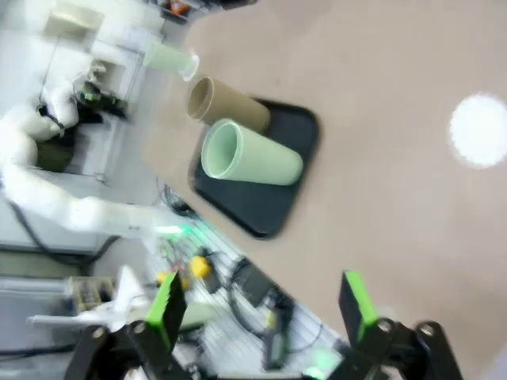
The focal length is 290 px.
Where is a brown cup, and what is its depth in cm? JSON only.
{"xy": [214, 102], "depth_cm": 47.2}
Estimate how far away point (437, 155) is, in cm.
34.5
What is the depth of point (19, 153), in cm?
65.3
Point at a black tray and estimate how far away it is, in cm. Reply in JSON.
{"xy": [257, 207], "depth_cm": 57.4}
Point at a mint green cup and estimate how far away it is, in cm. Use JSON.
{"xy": [270, 165], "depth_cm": 44.6}
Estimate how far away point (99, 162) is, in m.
3.722
